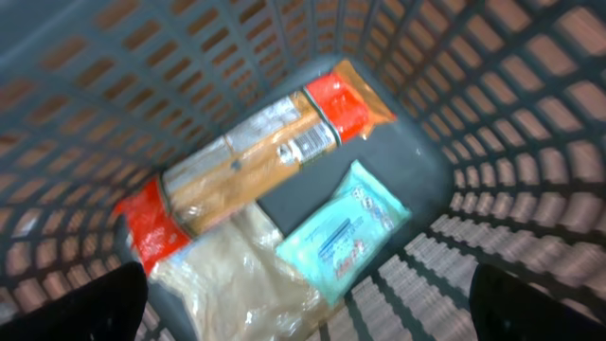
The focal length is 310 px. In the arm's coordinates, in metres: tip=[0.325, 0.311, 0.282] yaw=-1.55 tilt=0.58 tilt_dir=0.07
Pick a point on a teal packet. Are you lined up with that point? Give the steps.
Teal packet: at (335, 242)
Spot straight below the gripper: (309, 229)
Error right in the picture ≈ 0.029 m
Error up in the picture ≈ -0.014 m
Picture right, in the arm's axes = (cos(yaw), sin(yaw)) = (cos(-1.55), sin(-1.55)) = (0.021, -1.000)
Picture up, in the arm's axes = (-sin(yaw), cos(yaw)) = (1.000, 0.021)
Move = error right · picture right + error up · picture up = 0.029 · (0.021, -1.000) + (-0.014) · (1.000, 0.021) = (-0.013, -0.029) m
Target = tip + move = (0.325, 0.311) + (-0.013, -0.029) = (0.312, 0.282) m
Length of the move = √((-0.013)² + (-0.029)²) = 0.032 m
Lined up (within 0.02 m)? 0.032 ≥ 0.02, so no
